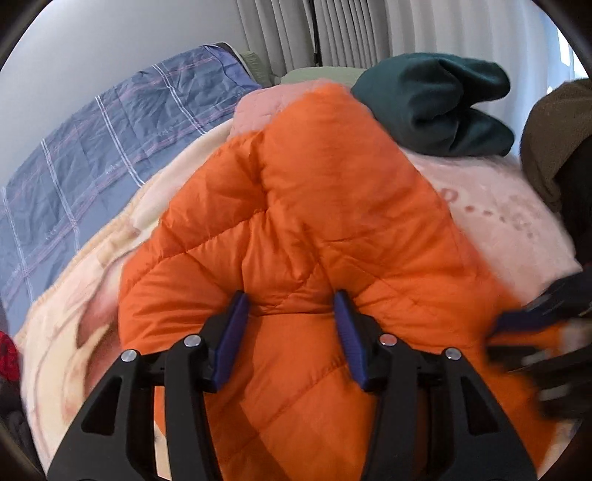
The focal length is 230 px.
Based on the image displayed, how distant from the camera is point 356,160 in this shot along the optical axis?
0.371ft

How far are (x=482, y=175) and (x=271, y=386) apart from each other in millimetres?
307

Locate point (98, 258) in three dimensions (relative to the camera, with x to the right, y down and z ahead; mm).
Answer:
(-382, 34, 324)

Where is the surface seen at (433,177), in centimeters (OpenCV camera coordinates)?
(15.4, -7.1, 21.5)

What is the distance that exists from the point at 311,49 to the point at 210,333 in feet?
4.292

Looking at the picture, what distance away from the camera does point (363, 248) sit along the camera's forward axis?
0.362ft

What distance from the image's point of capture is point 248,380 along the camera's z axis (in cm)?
8.1

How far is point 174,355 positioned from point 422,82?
34.5 cm

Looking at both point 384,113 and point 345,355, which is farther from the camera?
point 384,113

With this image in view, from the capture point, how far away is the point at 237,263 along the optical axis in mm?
116

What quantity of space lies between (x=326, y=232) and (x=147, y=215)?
39.6 centimetres

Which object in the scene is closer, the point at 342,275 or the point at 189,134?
the point at 342,275

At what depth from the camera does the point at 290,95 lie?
355 mm

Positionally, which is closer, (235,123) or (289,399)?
(289,399)

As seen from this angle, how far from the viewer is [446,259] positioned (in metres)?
0.097

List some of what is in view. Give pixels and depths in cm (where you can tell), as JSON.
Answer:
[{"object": "orange puffer jacket", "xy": [315, 229], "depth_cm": 11.6}, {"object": "big pink blanket", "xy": [511, 207]}, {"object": "dark green garment", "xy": [437, 100], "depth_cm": 20.7}]

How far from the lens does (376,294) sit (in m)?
0.109

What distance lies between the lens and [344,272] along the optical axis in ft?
0.369
